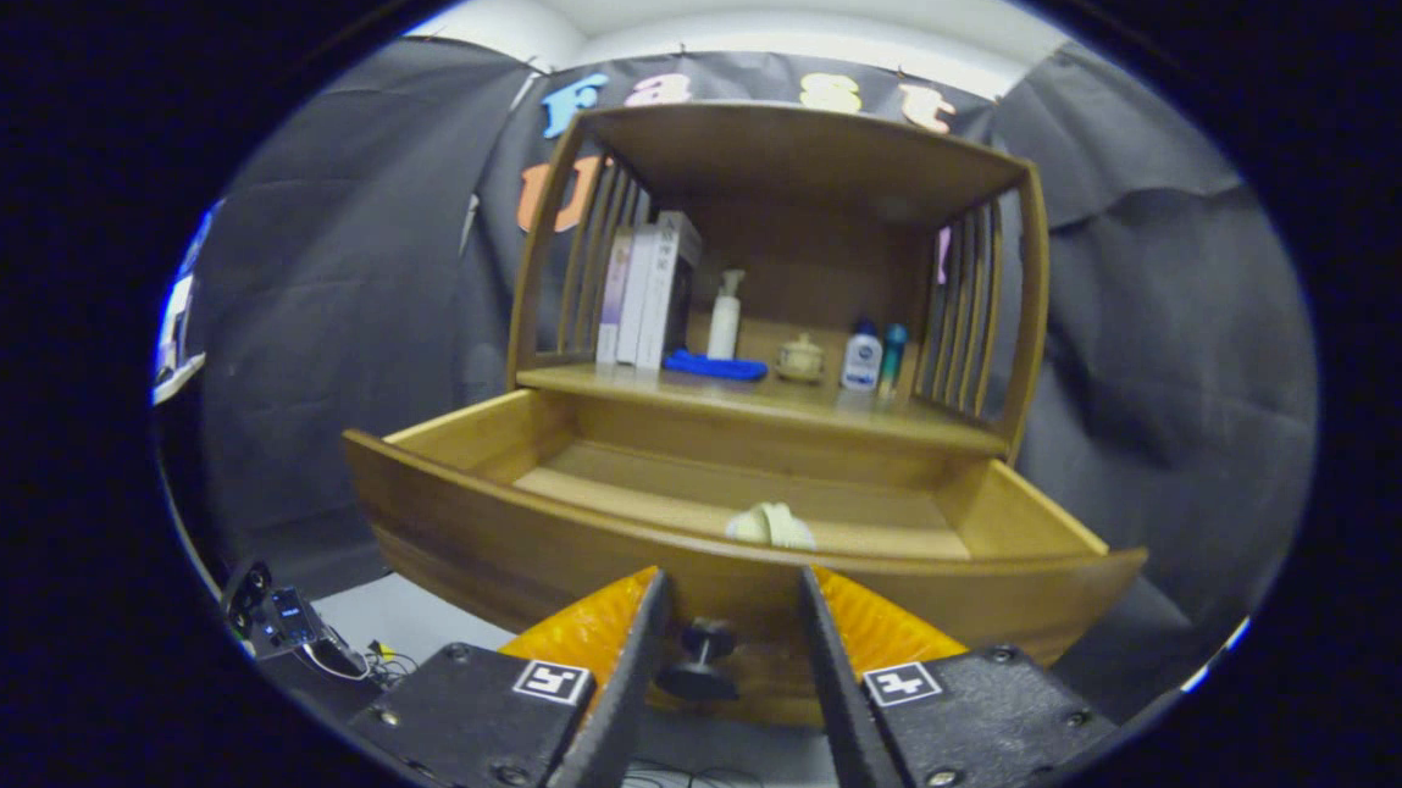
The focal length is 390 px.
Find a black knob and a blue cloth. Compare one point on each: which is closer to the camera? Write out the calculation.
Black knob: at (707, 643), depth ≈ 13.0 cm
Blue cloth: at (715, 365), depth ≈ 57.4 cm
Comparison: 13.0 < 57.4
Answer: black knob
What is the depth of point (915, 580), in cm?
12.7
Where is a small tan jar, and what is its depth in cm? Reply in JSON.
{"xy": [801, 359], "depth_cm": 61.2}
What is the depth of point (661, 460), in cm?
48.1
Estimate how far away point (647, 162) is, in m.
0.47
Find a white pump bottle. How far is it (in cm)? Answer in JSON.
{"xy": [725, 317], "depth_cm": 64.1}
